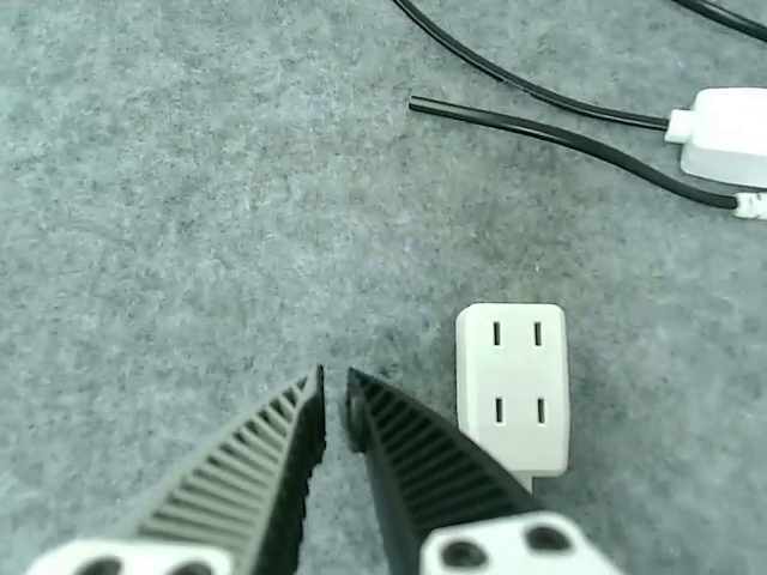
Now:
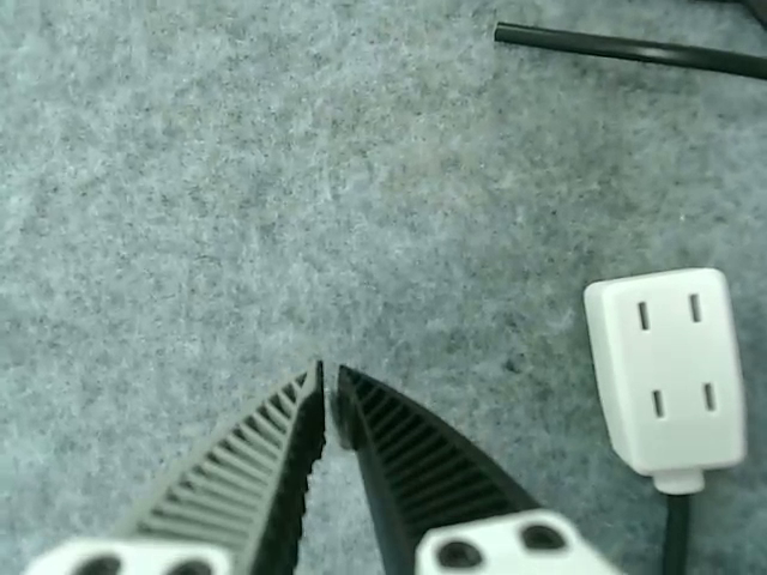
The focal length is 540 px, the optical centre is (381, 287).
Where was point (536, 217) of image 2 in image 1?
[422, 251]
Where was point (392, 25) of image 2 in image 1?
[326, 83]
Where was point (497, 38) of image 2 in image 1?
[410, 108]
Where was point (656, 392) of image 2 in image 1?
[498, 399]
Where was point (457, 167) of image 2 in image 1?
[362, 200]
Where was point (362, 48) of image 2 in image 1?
[298, 96]
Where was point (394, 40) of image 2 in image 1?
[326, 95]
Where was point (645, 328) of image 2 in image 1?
[496, 344]
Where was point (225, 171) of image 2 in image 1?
[158, 171]
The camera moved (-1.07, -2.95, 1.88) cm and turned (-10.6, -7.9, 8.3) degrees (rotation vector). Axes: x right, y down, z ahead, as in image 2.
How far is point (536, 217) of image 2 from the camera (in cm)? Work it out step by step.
Match in image 1: (422, 251)
Lens distortion: small
With the camera's turn undone = (422, 251) rotated by (10.6, 7.9, -8.3) degrees = (487, 135)
Shift in y = 135 - 217 = -82 px
Pixels from centre = 135 - 287 = -152 px
Depth = (focal length * move down - pixels from centre * move ahead) / shift = (540 * (-2.95) - (-152) * 1.88) / (-82) = (-1593 - (-285.76)) / (-82) = -1307.24 / (-82) = 15.9 cm
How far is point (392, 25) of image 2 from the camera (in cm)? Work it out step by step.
Match in image 1: (326, 83)
Lens distortion: small
With the camera's turn undone = (326, 83) rotated by (10.6, 7.9, -8.3) degrees = (360, -33)
Shift in y = -33 - 25 = -58 px
Pixels from centre = -33 - 287 = -320 px
Depth = (focal length * move down - pixels from centre * move ahead) / shift = (540 * (-2.95) - (-320) * 1.88) / (-58) = (-1593 - (-601.6)) / (-58) = -991.4 / (-58) = 17.1 cm
